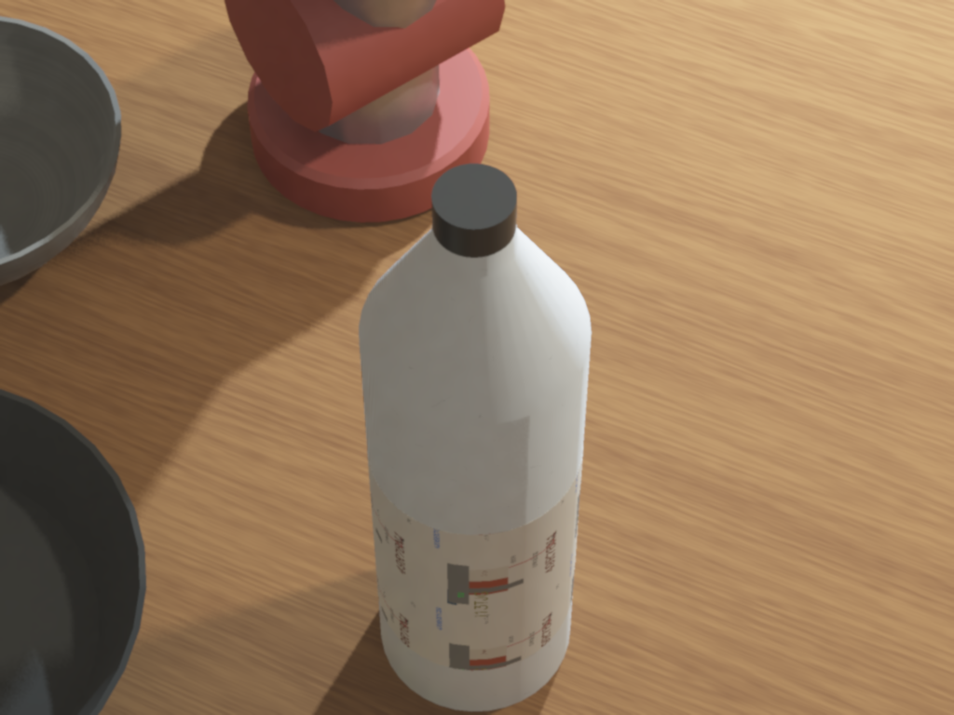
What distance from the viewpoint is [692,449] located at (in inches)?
42.16

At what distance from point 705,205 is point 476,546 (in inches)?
13.91

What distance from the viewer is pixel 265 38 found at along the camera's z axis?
3.591 ft

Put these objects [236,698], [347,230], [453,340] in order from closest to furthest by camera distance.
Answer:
[453,340] → [236,698] → [347,230]

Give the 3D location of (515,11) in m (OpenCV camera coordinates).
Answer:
(0.022, -0.198, 1.245)

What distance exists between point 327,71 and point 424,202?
12.1 cm

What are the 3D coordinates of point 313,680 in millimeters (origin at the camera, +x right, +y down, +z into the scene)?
(-75, 148, 997)

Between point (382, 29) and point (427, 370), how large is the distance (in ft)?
1.030

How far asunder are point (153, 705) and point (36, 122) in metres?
0.352

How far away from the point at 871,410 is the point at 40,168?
0.457 m

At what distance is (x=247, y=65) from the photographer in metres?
1.221

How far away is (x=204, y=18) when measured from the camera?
1.242 meters

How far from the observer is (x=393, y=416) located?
2.677 feet

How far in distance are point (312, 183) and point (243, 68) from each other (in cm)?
12.0

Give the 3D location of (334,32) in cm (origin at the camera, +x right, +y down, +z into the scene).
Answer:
(-6.8, -15.7, 104.8)

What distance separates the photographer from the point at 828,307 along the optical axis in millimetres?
1121

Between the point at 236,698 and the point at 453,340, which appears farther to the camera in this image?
the point at 236,698

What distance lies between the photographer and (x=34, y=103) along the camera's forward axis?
1.176 meters

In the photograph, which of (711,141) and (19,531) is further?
(711,141)

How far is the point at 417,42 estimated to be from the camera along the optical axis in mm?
1077

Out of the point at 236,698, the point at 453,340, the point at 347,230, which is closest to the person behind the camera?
the point at 453,340

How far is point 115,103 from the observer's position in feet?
3.690
